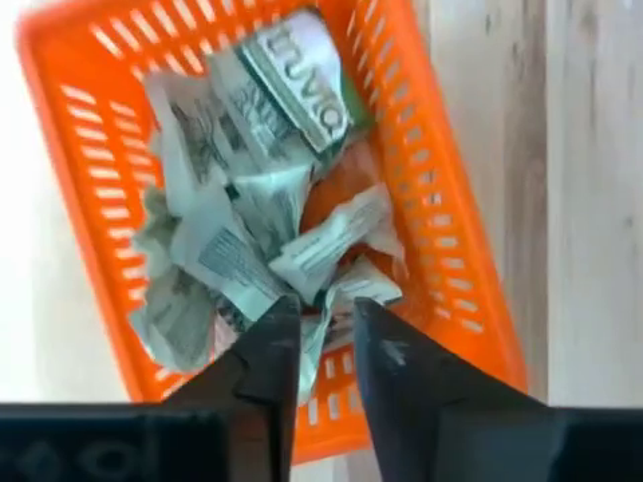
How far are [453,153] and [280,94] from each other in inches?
2.45

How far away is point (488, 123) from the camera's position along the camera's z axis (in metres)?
0.172

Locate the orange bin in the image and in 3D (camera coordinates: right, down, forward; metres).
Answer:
[449,255], at (0.039, 0.004, 0.136)

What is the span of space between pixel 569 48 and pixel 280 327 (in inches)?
6.26

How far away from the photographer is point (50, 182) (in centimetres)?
17.9

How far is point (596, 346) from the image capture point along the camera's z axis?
0.174 metres

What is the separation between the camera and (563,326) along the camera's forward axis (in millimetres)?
174

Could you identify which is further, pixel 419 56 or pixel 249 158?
pixel 249 158

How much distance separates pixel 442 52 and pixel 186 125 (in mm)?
102

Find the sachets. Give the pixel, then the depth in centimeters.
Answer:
(249, 229), 14.2 centimeters

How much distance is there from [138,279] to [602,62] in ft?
0.605

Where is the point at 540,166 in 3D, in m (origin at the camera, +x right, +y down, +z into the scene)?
(0.084, -0.029, 0.172)

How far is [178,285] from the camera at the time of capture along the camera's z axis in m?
0.137

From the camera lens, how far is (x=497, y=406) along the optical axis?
0.197ft

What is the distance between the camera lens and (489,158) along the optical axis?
172 mm

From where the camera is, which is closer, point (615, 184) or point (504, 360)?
point (504, 360)

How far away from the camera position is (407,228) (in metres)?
0.165

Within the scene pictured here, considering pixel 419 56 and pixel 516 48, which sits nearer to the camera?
pixel 419 56

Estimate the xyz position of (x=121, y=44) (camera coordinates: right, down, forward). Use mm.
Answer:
(-65, -64, 137)
